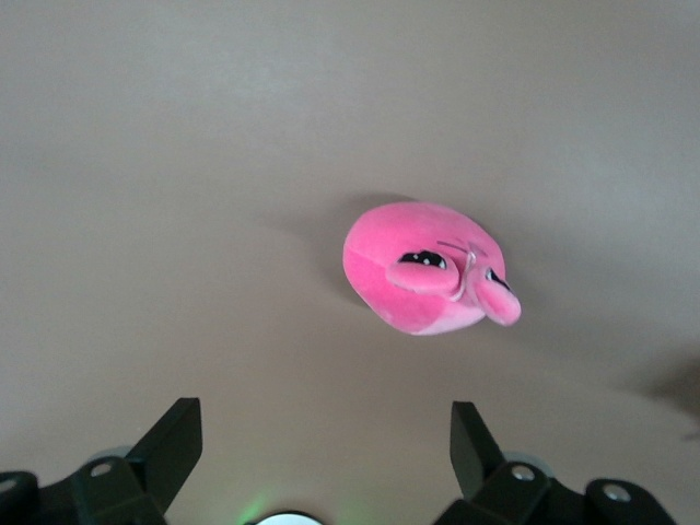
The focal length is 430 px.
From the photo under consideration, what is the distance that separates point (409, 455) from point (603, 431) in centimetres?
27.9

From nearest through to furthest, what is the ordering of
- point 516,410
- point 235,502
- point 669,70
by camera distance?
point 669,70 < point 516,410 < point 235,502

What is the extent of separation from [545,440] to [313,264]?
42.0 cm

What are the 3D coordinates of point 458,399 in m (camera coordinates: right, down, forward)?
(0.150, 0.188, 0.600)

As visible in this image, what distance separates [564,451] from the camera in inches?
24.12

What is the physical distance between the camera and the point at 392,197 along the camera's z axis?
1.752ft

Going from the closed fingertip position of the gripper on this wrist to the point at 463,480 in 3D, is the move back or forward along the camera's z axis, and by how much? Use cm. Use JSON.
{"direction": "back", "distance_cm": 3.2}

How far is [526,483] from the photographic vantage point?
0.328 ft

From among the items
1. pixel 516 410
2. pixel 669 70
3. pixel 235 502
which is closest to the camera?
pixel 669 70

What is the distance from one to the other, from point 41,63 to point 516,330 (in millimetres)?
698

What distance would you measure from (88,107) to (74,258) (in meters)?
0.20

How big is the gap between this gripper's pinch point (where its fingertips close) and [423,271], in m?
0.24

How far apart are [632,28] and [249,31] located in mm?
435

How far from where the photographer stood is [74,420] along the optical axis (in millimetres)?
656

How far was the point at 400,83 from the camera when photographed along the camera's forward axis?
0.50 m

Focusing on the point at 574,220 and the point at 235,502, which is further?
the point at 235,502

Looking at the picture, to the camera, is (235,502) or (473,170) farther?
(235,502)

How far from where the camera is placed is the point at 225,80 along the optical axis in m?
0.51

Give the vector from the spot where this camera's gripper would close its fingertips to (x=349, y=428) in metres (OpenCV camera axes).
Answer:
(0.005, 0.174, 0.457)

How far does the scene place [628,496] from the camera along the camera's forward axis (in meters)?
0.09

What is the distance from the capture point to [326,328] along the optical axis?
23.01 inches

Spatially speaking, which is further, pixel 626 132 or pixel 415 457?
pixel 415 457

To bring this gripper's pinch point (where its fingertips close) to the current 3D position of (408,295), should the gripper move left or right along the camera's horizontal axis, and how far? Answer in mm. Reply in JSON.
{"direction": "right", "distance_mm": 67}

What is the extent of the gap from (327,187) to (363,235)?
8.8 centimetres

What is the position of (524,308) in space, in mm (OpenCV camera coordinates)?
(227, 55, 560)

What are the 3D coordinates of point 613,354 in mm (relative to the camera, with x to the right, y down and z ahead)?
(352, 119, 570)

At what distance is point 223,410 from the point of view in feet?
2.07
